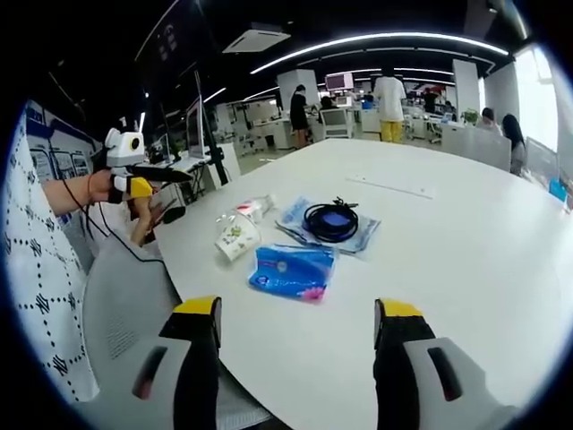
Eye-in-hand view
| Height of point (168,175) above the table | 0.198 m |
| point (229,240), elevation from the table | 0.050 m |
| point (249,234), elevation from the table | 0.043 m |
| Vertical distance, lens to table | 0.250 m |
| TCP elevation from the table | 0.134 m |
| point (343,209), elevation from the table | 0.022 m |
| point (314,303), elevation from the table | 0.000 m |
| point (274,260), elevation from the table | 0.027 m |
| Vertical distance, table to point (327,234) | 0.018 m |
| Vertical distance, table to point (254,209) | 0.044 m |
